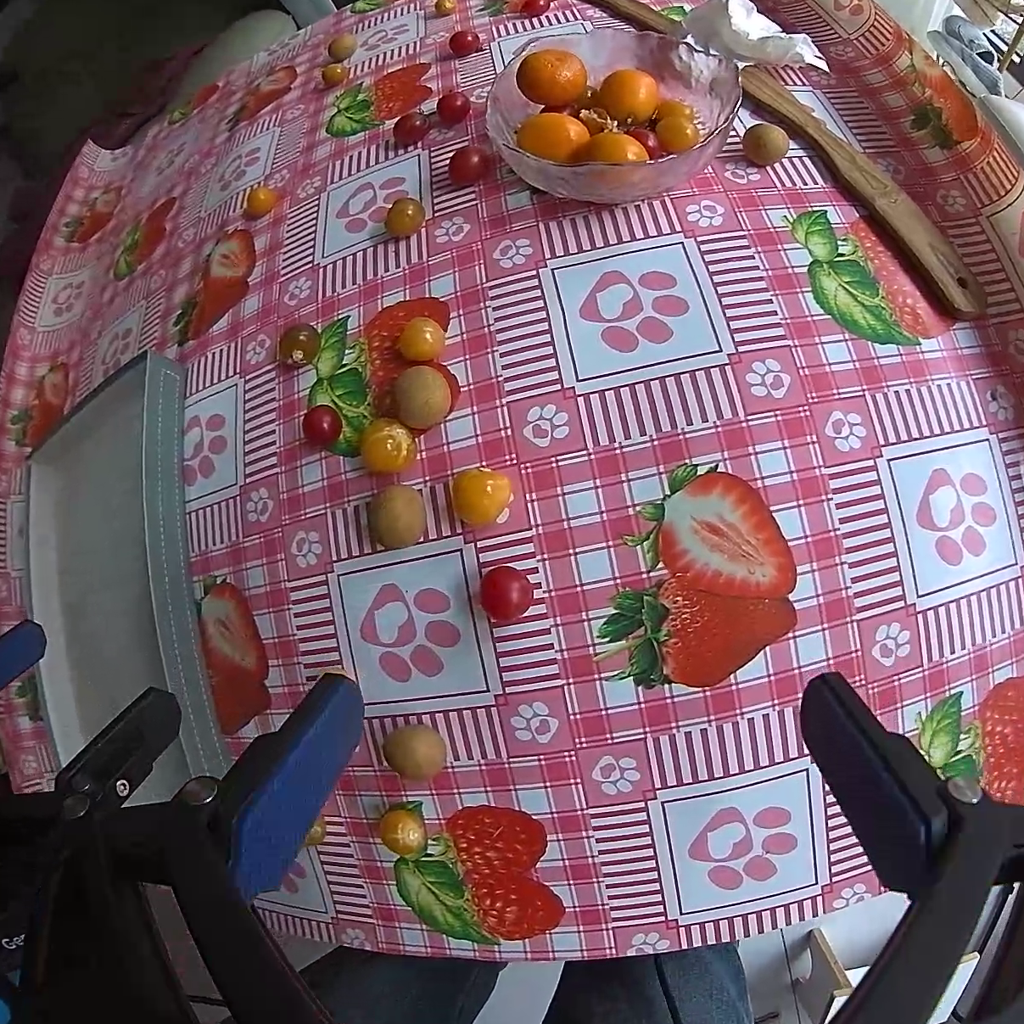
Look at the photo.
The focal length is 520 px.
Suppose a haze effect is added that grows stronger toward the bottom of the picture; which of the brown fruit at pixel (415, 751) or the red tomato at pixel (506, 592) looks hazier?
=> the brown fruit
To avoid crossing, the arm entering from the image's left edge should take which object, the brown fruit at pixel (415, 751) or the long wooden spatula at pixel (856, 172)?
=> the brown fruit
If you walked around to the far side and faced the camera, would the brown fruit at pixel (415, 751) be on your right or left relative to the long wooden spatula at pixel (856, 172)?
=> right
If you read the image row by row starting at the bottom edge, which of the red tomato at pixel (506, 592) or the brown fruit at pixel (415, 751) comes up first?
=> the brown fruit
